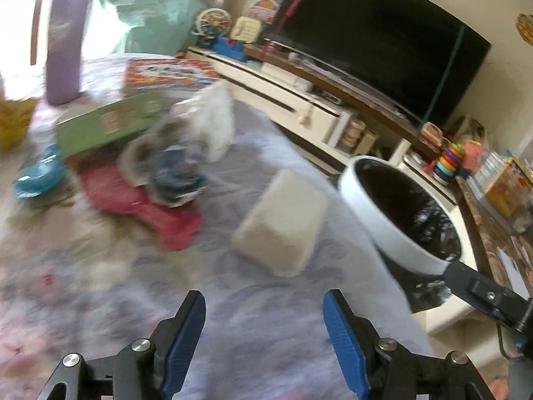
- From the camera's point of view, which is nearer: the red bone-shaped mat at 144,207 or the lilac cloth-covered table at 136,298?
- The lilac cloth-covered table.
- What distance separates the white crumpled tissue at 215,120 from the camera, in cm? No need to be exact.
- About 22 cm.
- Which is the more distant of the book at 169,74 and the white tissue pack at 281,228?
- The book.
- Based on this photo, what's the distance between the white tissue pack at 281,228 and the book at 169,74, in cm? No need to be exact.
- About 31 cm.
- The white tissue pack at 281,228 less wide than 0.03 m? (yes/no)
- No.
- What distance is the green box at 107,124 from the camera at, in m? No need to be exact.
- About 0.15 m.
